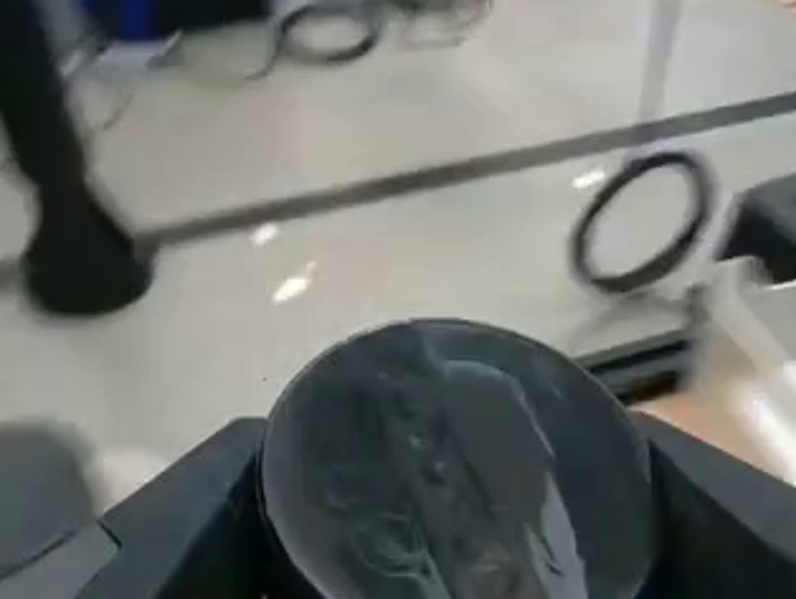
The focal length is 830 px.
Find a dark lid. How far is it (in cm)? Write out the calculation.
Location: (457, 475)
Edge pixels: (262, 493), (650, 493)
Apparent size = 650 - 262 = 388 px
Actual size ≈ 4.1 cm
Depth = focal length × actual size / apparent size = 830 × 4.1 / 388 = 8.8 cm
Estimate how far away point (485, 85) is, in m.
2.069
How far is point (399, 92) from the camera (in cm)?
205.6
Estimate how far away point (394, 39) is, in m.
2.232
